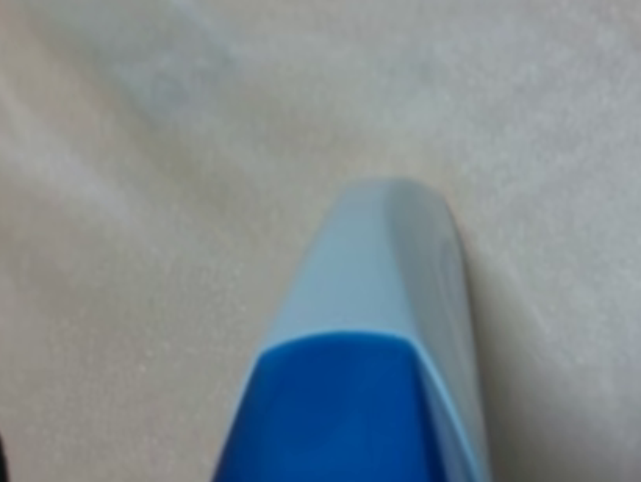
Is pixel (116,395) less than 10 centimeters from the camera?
Nope.
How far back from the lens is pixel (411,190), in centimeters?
23.1
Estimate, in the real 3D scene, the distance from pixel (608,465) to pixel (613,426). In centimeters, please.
1.1
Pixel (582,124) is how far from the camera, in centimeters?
23.1
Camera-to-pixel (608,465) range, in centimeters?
24.9
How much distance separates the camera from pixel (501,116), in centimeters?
23.2
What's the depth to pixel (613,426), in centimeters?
24.7
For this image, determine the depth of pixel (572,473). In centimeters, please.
25.1
